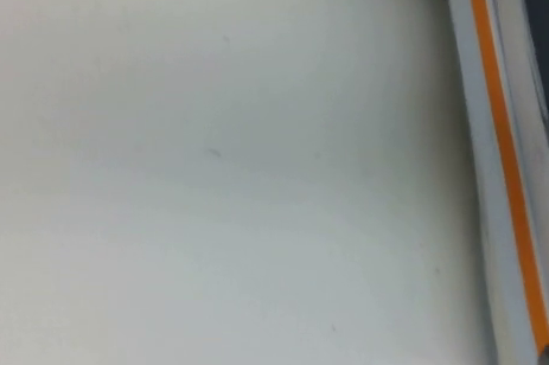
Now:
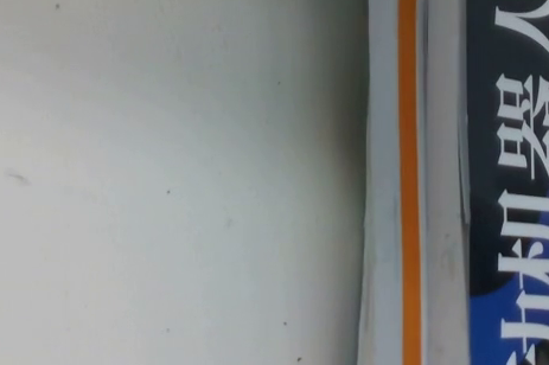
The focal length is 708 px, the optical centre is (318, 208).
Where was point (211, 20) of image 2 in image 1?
[325, 27]
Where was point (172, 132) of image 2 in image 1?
[309, 109]
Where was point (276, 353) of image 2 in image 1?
[416, 265]
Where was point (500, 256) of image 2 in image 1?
out of view
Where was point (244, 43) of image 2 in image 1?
[353, 39]
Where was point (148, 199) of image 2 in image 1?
[299, 158]
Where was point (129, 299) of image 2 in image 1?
[296, 229]
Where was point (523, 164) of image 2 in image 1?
out of view
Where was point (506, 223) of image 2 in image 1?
out of view
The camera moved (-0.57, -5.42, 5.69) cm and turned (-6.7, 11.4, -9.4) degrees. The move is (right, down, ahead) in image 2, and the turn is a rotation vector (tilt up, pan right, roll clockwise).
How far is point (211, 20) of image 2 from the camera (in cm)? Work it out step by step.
In image 1: (325, 27)
Lens distortion: small
Without the rotation = (325, 27) rotated by (6.7, -11.4, 9.4) degrees = (219, -76)
Disparity in y = -76 - 20 = -96 px
Pixels from centre = -76 - 208 = -284 px
Depth = (focal length * move down - pixels from centre * move ahead) / disparity = (708 * (-5.42) - (-284) * 5.69) / (-96) = (-3837.36 - (-1615.96)) / (-96) = -2221.4 / (-96) = 23.1 cm
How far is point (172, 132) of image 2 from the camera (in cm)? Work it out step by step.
In image 1: (309, 109)
Lens distortion: small
Without the rotation = (309, 109) rotated by (6.7, -11.4, 9.4) degrees = (189, 8)
Disparity in y = 8 - 132 = -124 px
Pixels from centre = 8 - 208 = -200 px
Depth = (focal length * move down - pixels from centre * move ahead) / disparity = (708 * (-5.42) - (-200) * 5.69) / (-124) = (-3837.36 - (-1138)) / (-124) = -2699.36 / (-124) = 21.8 cm
